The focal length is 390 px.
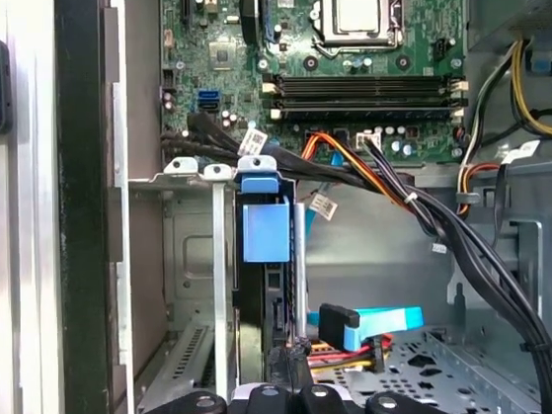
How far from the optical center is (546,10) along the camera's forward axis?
263 millimetres

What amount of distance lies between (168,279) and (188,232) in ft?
0.14

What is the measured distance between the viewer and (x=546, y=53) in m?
0.33

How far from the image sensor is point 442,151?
32.2 cm

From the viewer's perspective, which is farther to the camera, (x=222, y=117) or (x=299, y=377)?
(x=222, y=117)

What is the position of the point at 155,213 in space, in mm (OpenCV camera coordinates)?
(-94, 5, 303)

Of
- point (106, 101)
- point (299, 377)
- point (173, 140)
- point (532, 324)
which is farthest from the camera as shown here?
point (173, 140)

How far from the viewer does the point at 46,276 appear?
1.073 ft

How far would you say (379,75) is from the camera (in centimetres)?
31.7

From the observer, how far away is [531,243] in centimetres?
30.8

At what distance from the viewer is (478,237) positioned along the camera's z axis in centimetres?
24.7

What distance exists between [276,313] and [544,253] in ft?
0.55

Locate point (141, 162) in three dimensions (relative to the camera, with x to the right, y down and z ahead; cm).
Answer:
(-8.8, -2.9, 25.2)

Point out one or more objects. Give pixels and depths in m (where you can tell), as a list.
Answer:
- blue flat cable (372,323)
- disk (256,306): 0.182 m

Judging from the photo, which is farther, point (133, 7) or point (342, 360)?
point (133, 7)

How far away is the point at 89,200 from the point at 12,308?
247mm

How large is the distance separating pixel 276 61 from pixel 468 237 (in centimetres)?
19.4

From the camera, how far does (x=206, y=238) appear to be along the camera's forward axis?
32.9 centimetres
